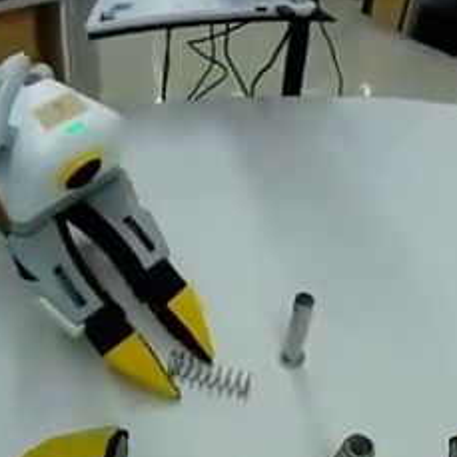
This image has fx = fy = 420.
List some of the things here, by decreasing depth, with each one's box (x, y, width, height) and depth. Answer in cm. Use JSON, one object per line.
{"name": "metal cylinder", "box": [279, 291, 36, 78], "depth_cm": 26.2}
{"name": "metal spring", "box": [166, 351, 87, 48], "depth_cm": 25.3}

